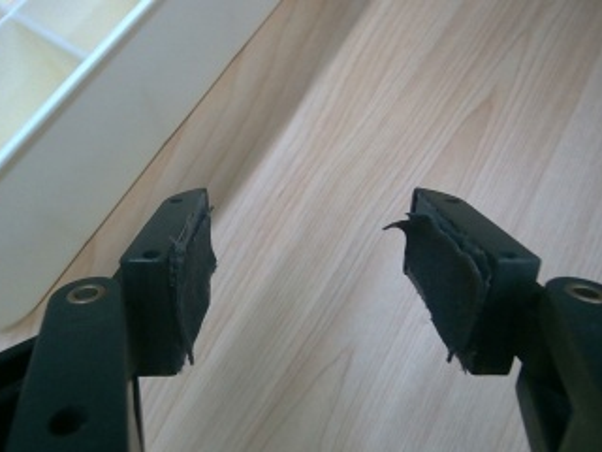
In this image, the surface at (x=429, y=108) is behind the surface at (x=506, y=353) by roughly 13.0 cm.
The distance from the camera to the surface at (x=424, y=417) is 16.3 cm.
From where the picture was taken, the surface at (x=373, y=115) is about 20.4 cm away.
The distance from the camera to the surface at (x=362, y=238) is 18.4 cm.
